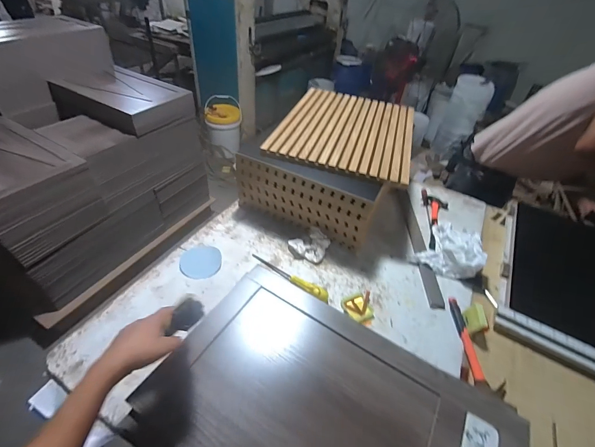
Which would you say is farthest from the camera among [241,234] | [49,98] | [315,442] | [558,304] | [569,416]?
[49,98]

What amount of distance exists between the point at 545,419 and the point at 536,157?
0.97 meters

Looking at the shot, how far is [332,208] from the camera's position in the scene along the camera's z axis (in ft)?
2.86

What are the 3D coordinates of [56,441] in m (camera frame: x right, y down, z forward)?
(-0.257, 0.232, 0.321)

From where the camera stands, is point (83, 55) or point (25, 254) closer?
point (25, 254)

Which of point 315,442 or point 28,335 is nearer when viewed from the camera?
point 315,442

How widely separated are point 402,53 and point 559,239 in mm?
1323

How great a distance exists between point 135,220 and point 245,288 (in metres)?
1.16

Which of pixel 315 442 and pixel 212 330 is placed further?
pixel 212 330

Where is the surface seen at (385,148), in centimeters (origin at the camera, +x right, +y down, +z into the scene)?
(28.6, -24.5, 97.8)

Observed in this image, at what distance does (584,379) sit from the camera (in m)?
0.70

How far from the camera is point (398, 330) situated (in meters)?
0.77

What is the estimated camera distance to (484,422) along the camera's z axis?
1.845ft

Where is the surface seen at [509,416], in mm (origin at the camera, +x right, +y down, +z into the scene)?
(403, 367, 573)

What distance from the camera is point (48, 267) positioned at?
128.7 centimetres

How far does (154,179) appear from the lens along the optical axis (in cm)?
161.1

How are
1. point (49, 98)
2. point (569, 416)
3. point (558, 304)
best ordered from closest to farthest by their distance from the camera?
point (569, 416) → point (558, 304) → point (49, 98)

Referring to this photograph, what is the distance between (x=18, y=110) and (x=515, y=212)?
2.30m

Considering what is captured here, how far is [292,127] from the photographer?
1014 mm

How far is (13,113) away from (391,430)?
206.0 cm

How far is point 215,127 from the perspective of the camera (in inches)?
102.29

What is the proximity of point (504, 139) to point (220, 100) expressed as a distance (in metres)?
2.10

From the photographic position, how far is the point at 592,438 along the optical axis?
2.003 feet
